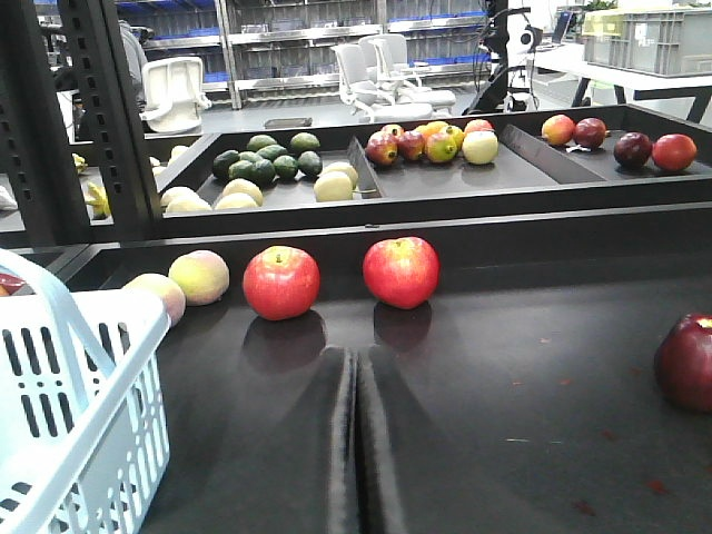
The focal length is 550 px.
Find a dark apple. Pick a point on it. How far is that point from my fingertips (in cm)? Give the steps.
Where the fingertips would meet: at (354, 388), depth ≈ 12.0 cm
Dark apple: at (688, 362), depth ≈ 47.3 cm
Ahead = object depth - fingertip depth = 47.3 - 12.0 = 35.3 cm
Right of the fingertips ≈ 28.5 cm
Down from the fingertips ≈ 6.4 cm
Distance = √(ahead² + right² + down²) = √(35.3² + 28.5² + 6.4²) = 45.8 cm
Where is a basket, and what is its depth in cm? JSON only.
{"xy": [68, 378], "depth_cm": 32.1}
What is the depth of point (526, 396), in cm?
53.5
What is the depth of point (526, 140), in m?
1.356
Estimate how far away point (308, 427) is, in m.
0.083
